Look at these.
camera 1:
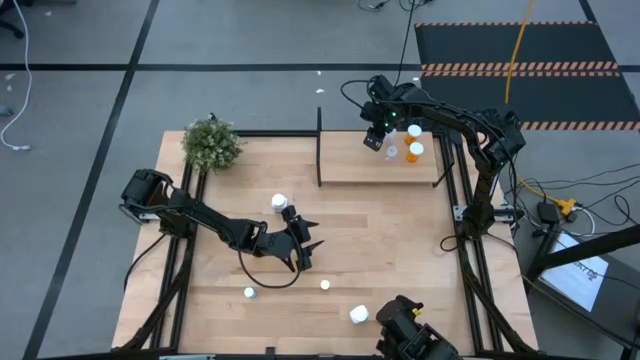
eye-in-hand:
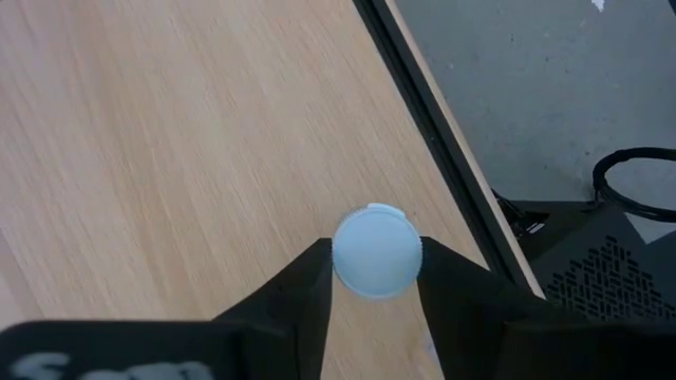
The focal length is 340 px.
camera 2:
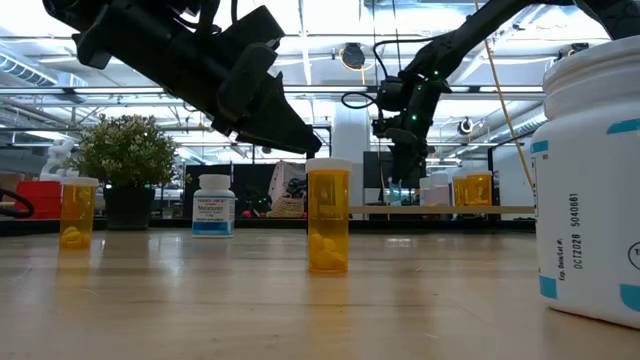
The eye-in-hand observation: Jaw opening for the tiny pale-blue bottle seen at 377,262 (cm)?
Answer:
2.5 centimeters
